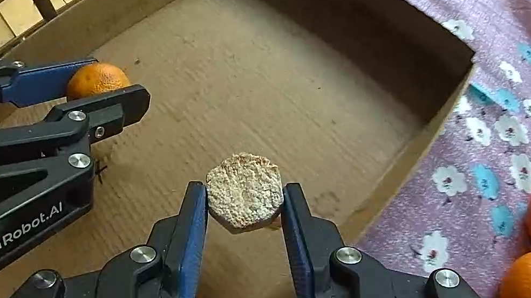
Measuring x from the photo's centre, increasing to the left, is the purple floral cloth seen at (516, 4)'s horizontal error positive or negative? Negative
To keep a tool well away from the beige round chunk seen at (244, 198), on which side of the tangerine seen at (97, 80) should it wait, left or right in the image? Left
Discarding the one that sits higher in the picture, which of the tangerine seen at (97, 80) or the beige round chunk seen at (244, 198) is kept? The beige round chunk
Seen from the reverse side of a transparent slide of this photo, which side of the beige round chunk seen at (244, 198) is the tangerine seen at (97, 80) on: left or right? Right
